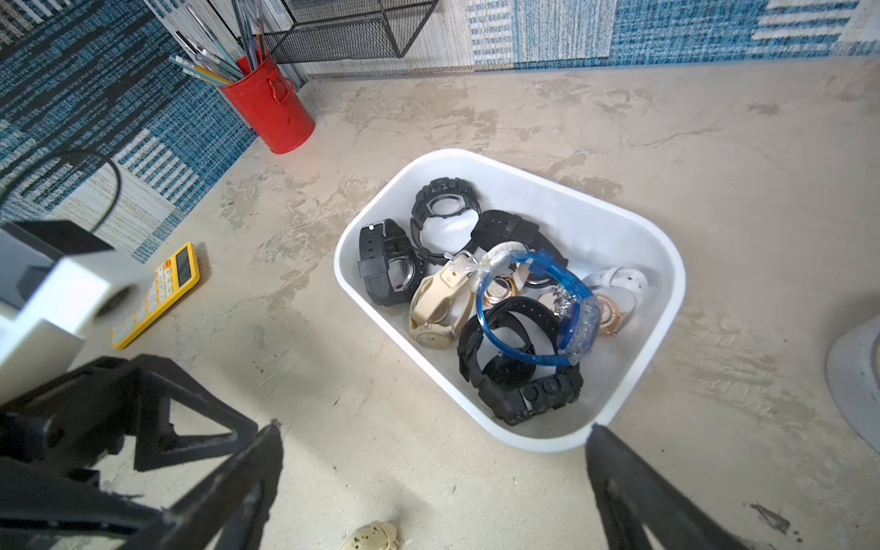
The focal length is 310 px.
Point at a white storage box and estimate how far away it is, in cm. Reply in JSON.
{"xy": [600, 235], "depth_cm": 23.9}
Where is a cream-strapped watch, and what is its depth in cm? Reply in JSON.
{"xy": [441, 304], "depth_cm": 24.8}
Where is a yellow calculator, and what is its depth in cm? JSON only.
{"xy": [178, 270], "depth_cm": 43.5}
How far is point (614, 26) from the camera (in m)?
0.394
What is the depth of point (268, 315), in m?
0.363
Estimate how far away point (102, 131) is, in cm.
49.0
